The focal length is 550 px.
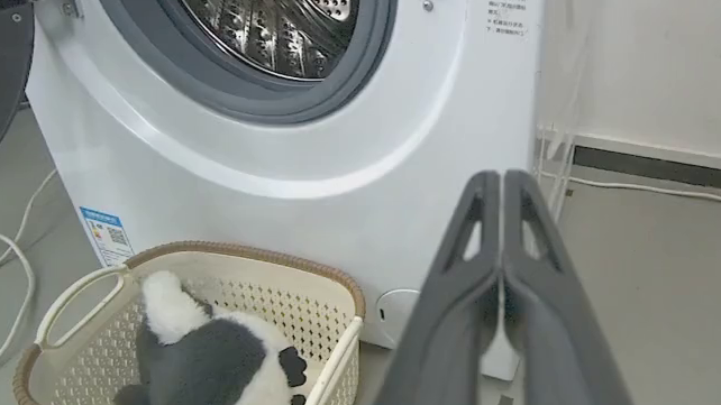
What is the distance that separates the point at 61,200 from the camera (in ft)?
3.674

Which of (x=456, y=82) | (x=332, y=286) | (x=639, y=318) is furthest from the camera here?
(x=639, y=318)

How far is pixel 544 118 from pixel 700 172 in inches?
24.40

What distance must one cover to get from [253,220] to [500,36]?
377 millimetres

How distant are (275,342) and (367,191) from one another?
19.2cm

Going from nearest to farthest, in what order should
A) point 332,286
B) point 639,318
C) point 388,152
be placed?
point 388,152
point 332,286
point 639,318

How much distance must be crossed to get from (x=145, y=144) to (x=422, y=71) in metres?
0.358

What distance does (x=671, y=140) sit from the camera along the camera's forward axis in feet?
2.958

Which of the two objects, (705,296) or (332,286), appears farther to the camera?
(705,296)

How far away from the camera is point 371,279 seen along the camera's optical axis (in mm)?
642

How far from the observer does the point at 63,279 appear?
93.8 cm

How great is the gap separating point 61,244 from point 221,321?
49.7 centimetres

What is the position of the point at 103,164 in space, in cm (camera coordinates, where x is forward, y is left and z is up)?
(74.4, 30.3, 4.9)

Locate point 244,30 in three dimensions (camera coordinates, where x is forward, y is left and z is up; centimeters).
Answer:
(64.8, 12.9, 19.4)

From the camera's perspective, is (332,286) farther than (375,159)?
Yes

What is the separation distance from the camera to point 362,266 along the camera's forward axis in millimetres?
635

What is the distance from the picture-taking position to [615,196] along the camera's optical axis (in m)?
0.947

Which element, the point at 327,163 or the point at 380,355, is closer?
the point at 327,163

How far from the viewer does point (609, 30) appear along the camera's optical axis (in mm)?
848

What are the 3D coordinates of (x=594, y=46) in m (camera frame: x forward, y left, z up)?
(0.874, -0.393, 0.267)

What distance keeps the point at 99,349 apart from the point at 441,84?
47.9 centimetres

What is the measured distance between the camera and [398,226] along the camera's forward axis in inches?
22.64

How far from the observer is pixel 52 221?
42.02 inches
